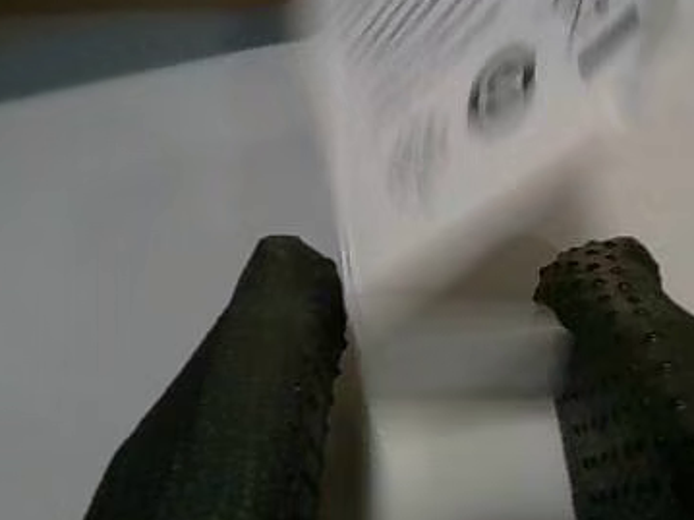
> How much distance separates the camera from point 499,39? (in mm)
89 mm.
> Who's farther from the camera here, point 273,435 or point 261,74?
Point 261,74.
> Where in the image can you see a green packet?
No green packet in this image.
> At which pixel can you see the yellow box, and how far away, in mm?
Yellow box not found.
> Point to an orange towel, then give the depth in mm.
No orange towel in view.
> Where in the image do you see a blurred white printed packet, and how far from the camera (in mm)?
480,87, 88 mm
